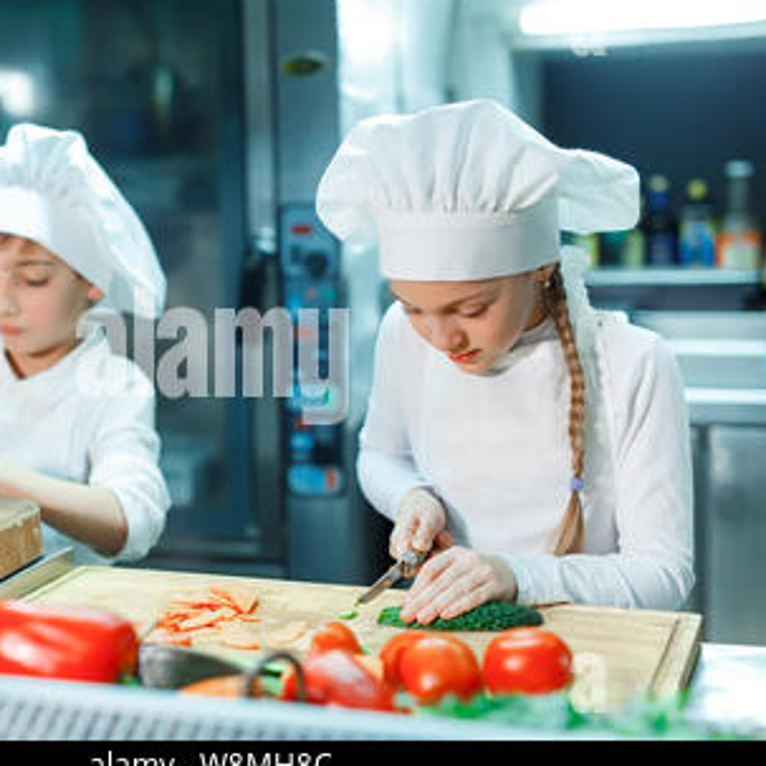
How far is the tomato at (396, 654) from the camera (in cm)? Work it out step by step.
Edge pixels: (416, 630), (388, 684)
Real size ~ 5.0 cm
Size in the image = sqrt((416 - 388)**2 + (684 - 630)**2) = 61 px
Focal length ~ 1330 px
Distance from the camera = focal length * real size / size in the image = 1330 * 5.0 / 61 = 109.0 cm
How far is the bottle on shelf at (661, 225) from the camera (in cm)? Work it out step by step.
Edge pixels: (661, 173), (661, 266)
Real size ~ 21.6 cm
Size in the image = 266 - 173 = 93 px
Distance from the camera = focal length * real size / size in the image = 1330 * 21.6 / 93 = 308.9 cm
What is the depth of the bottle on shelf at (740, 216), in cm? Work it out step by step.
Edge pixels: (743, 159), (738, 271)
Real size ~ 25.0 cm
Size in the image = sqrt((743 - 738)**2 + (271 - 159)**2) = 112 px
Distance from the camera = focal length * real size / size in the image = 1330 * 25.0 / 112 = 296.9 cm
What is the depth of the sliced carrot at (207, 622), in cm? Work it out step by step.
Edge pixels: (177, 624), (237, 615)
Real size ~ 6.2 cm
Size in the image = sqrt((237 - 177)**2 + (624 - 615)**2) = 61 px
Distance from the camera = focal length * real size / size in the image = 1330 * 6.2 / 61 = 135.2 cm
